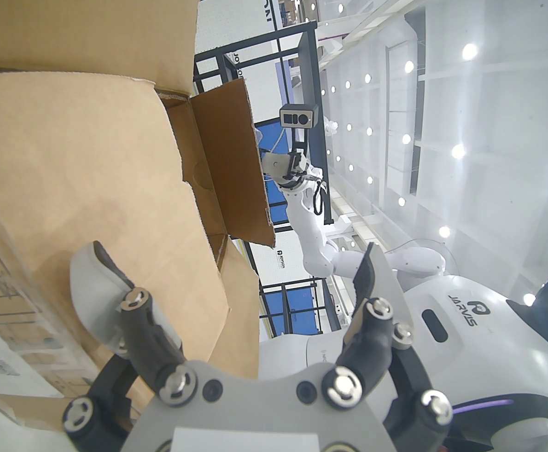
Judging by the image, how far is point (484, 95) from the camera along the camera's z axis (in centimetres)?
318.9

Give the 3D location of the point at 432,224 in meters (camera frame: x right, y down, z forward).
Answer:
(3.228, -0.025, 4.582)

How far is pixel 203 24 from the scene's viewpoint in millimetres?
2372

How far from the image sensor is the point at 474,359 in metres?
0.33

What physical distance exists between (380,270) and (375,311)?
26mm

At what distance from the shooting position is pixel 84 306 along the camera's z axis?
2.72 inches

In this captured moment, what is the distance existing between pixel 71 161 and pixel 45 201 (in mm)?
22

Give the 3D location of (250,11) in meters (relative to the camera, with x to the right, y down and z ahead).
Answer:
(-0.252, -2.344, 2.354)

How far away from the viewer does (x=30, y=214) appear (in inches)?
2.88

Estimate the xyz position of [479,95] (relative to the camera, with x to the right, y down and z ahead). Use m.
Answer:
(3.051, -1.949, 3.242)

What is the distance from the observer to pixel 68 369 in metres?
0.10

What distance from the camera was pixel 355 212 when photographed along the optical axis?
631.0 cm

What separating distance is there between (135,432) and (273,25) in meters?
3.31

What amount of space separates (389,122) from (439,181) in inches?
61.60

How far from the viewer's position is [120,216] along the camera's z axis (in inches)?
4.49

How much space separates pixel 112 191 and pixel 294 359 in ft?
1.69

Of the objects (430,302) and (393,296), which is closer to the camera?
(393,296)

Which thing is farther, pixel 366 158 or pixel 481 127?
pixel 366 158

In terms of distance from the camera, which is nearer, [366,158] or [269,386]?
[269,386]

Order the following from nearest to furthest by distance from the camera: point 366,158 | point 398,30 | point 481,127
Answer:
1. point 481,127
2. point 398,30
3. point 366,158

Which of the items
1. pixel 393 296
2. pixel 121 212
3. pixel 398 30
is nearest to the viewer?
pixel 393 296

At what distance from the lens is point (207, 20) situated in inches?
92.98

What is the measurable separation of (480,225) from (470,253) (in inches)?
22.31
